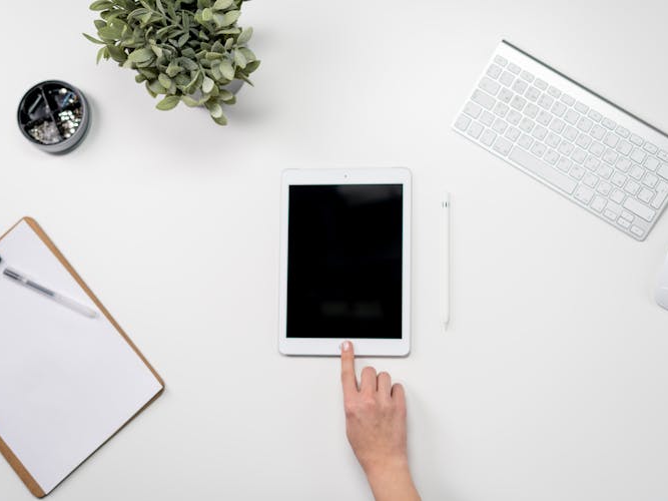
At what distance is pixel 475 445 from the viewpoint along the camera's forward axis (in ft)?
2.60

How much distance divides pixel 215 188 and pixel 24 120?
1.08 ft

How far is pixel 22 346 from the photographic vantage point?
868 millimetres

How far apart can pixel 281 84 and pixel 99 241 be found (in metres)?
0.39

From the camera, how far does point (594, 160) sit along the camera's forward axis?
81 centimetres

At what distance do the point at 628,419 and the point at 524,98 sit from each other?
1.68 feet

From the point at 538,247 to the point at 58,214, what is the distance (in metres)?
0.78

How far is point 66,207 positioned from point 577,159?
0.83 meters

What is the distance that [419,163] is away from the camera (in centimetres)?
83

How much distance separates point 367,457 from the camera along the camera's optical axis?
78 centimetres

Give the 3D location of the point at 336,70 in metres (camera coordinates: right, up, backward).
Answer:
(0.00, 0.29, -0.85)

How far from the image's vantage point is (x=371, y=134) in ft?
2.77

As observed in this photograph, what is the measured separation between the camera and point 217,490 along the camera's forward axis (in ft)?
2.72

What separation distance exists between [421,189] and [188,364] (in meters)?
0.46

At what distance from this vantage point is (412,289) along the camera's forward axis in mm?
818

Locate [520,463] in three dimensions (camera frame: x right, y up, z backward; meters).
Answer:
(0.28, -0.32, -0.78)

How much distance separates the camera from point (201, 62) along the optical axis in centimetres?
76

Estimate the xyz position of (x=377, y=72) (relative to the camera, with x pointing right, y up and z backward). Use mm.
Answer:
(69, 285, -847)
